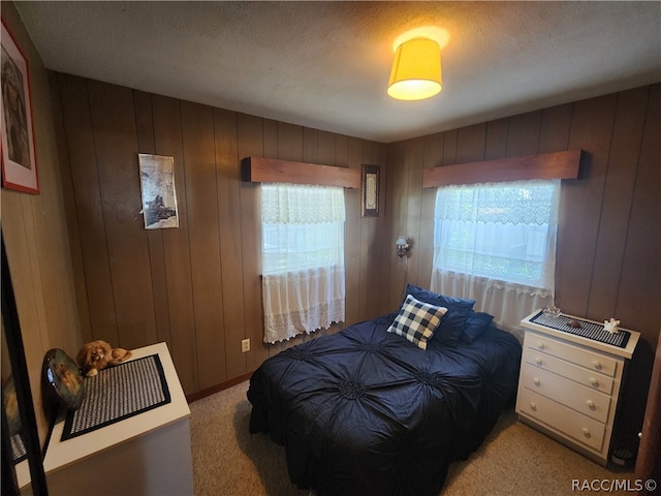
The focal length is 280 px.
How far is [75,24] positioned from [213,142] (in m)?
0.98

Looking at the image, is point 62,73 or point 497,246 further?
point 497,246

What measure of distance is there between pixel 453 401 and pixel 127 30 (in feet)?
8.22

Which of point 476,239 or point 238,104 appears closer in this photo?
point 238,104

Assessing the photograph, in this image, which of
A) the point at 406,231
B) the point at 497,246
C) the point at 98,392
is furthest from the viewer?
the point at 406,231

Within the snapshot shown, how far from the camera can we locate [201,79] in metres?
1.70

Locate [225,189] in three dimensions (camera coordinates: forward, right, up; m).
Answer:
(2.24, -0.84, 0.46)

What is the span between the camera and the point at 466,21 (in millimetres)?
1166

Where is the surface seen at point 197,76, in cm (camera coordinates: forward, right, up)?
(167, -79, 102)

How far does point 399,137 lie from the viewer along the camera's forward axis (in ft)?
9.98

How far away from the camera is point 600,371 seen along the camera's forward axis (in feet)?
5.54

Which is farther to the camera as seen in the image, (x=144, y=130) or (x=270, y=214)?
(x=270, y=214)

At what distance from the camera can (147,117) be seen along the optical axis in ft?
6.18

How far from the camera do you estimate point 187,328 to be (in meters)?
2.19

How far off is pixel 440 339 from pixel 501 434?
2.35 feet

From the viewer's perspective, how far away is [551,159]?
203 cm

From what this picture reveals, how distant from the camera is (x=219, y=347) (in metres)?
2.37

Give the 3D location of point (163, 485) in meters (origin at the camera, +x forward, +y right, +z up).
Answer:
(1.24, -0.73, -1.04)

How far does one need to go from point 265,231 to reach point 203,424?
1.53 m

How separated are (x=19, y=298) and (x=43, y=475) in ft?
1.77

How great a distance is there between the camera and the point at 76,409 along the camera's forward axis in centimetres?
123

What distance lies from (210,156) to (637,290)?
307 cm

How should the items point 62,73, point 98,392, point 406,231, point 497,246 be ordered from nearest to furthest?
point 98,392 < point 62,73 < point 497,246 < point 406,231
